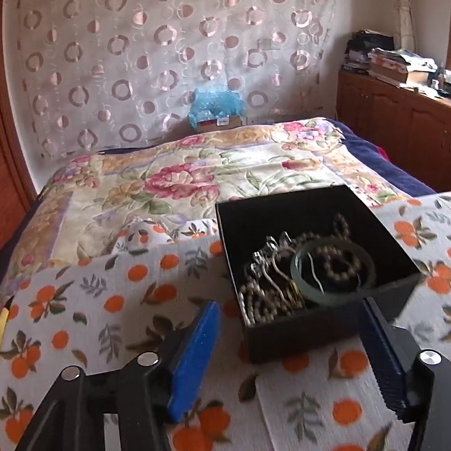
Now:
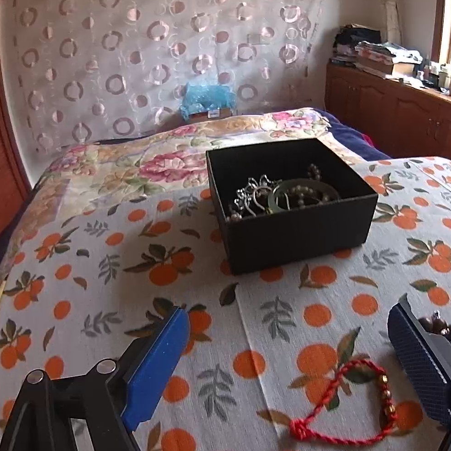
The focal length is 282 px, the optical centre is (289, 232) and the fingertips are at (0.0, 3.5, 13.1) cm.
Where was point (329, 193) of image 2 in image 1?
[360, 257]
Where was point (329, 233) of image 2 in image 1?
[363, 319]
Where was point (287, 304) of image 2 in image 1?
[314, 400]
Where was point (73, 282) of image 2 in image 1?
[72, 355]
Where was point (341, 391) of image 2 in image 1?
out of view
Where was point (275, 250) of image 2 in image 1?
[301, 341]
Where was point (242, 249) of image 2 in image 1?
[263, 339]
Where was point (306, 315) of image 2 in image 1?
[335, 412]
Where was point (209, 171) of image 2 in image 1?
[219, 227]
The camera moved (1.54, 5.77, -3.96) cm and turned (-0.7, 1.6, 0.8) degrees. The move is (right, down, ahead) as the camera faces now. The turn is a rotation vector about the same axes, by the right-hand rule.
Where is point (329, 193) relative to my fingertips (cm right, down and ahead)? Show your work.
Same point in image 1: (360, 257)
Lens distortion: small
Corrected for the turn = (360, 257) rotated by (0.7, -1.6, -0.8) degrees = (352, 252)
Parallax in y = 252 - 193 = 59 px
Pixels from centre = 252 - 232 = 20 px
Depth = (focal length * move down - pixels from centre * move ahead) / parallax = (282 * 5.77 - 20 * (-3.96)) / 59 = (1627.14 - (-79.2)) / 59 = 1706.34 / 59 = 28.9 cm
Right of the camera = (x - centre x) * depth / focal length = (329 - 289) * 28.9 / 282 = 4.1 cm
Down from the camera = (y - centre y) * depth / focal length = (193 - 232) * 28.9 / 282 = -4.0 cm
Offset = (right, down, depth) - fingertips = (4.1, -4.0, 28.9) - (0.0, 3.5, 13.1) = (4.1, -7.5, 15.8) cm
Between the fingers? no
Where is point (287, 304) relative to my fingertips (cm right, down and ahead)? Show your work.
Same point in image 1: (314, 400)
Lens distortion: too large to triangulate
Depth ~ 20.7 cm
Right of the camera = (x - centre x) * depth / focal length = (287 - 289) * 20.7 / 282 = -0.1 cm
Down from the camera = (y - centre y) * depth / focal length = (304 - 232) * 20.7 / 282 = 5.3 cm
Offset = (right, down, depth) - fingertips = (-0.1, 5.3, 20.7) - (0.0, 3.5, 13.1) = (-0.1, 1.8, 7.6) cm
Between the fingers? no
